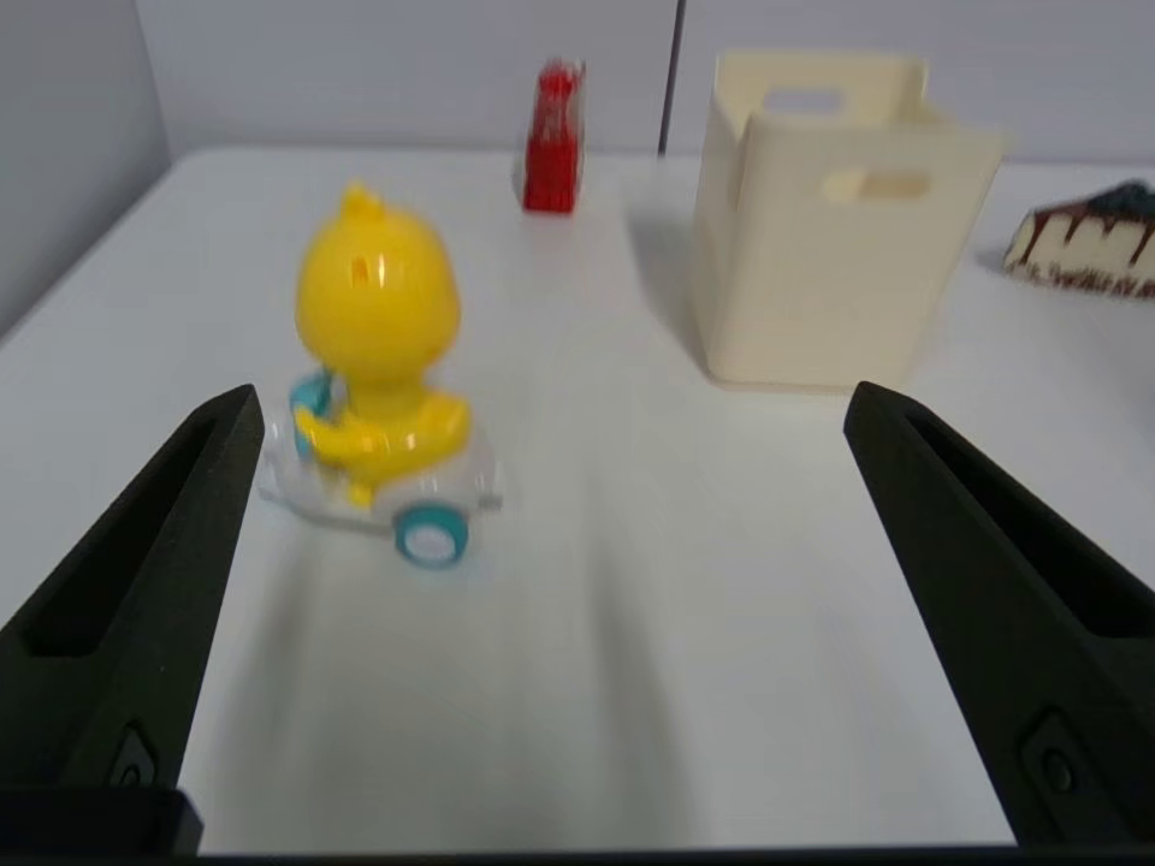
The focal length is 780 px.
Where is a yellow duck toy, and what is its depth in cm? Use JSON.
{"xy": [379, 314], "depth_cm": 22.8}
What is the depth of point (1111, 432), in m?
0.345
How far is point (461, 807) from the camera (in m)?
0.209
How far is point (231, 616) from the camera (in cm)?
25.8
